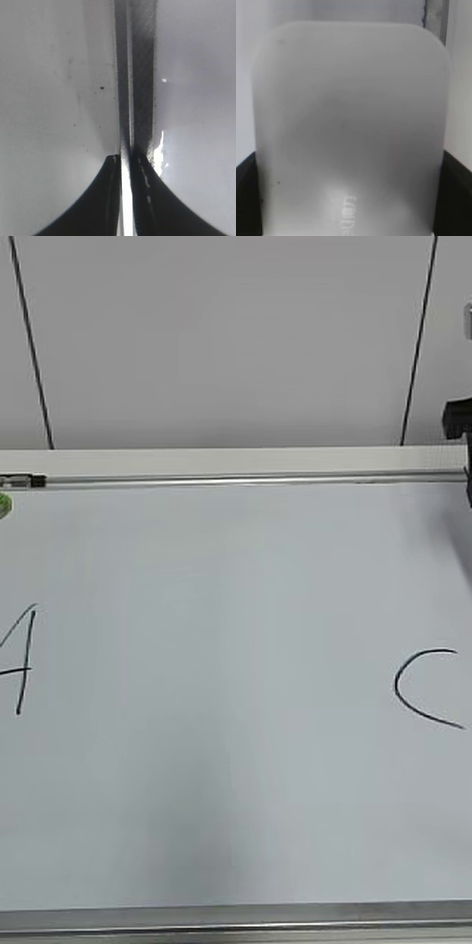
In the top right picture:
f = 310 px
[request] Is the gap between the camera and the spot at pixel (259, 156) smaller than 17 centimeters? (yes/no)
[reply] yes
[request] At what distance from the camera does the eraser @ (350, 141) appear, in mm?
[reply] 104 millimeters
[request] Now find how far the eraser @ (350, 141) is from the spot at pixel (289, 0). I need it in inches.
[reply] 5.0 inches
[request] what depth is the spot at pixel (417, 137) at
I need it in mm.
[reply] 108 millimeters
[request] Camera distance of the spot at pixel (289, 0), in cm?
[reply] 19.3 centimeters
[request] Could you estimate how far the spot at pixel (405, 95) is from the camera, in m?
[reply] 0.101 meters
